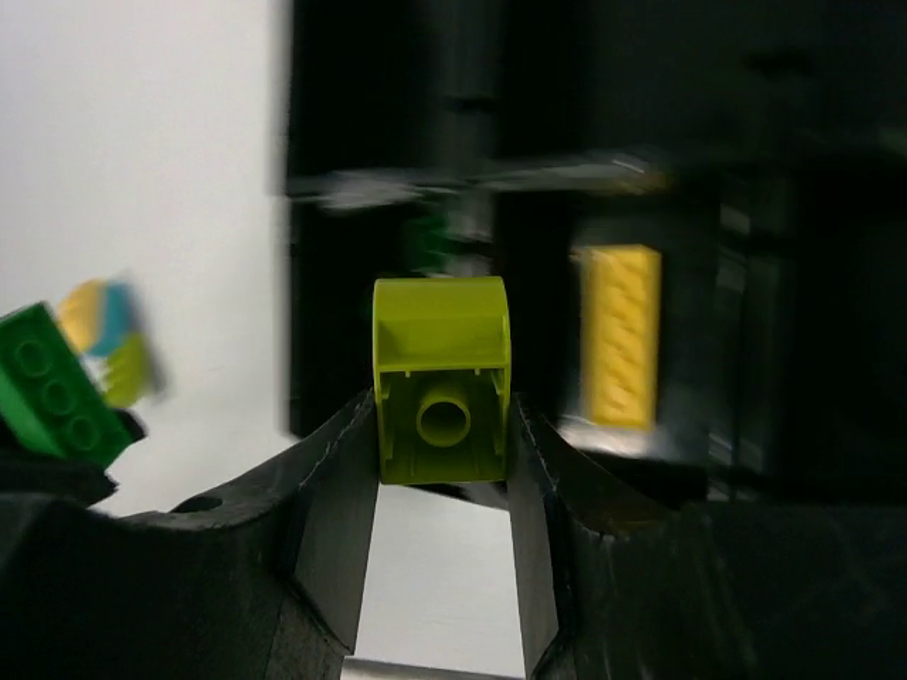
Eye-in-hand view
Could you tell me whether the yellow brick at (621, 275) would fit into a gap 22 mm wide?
Nope.
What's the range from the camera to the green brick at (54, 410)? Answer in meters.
0.189 m.
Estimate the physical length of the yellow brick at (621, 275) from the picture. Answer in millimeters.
95 mm.
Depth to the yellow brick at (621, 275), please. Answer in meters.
0.291 m.
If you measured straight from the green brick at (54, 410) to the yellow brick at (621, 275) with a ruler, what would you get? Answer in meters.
0.252 m.
